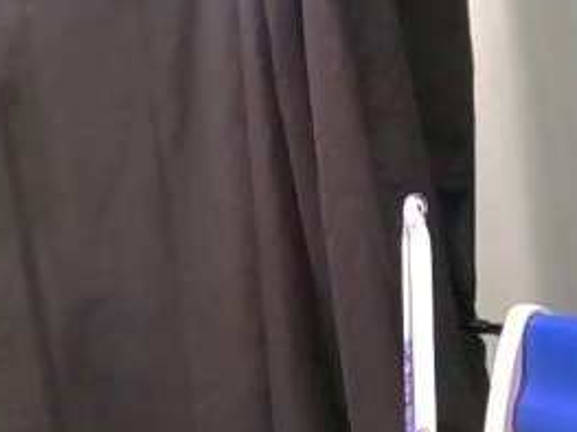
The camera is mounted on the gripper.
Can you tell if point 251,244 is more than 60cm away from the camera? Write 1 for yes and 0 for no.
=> 1
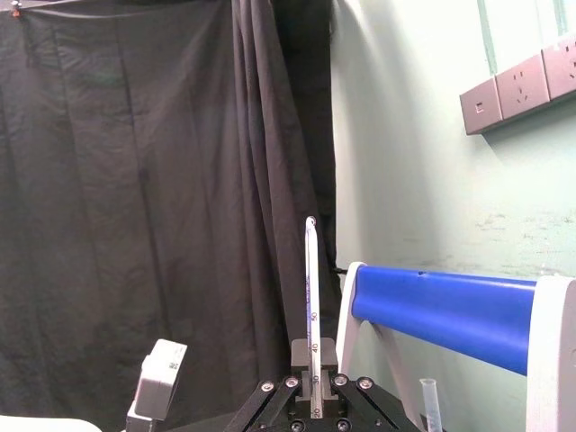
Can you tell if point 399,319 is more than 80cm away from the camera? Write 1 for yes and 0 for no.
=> 0
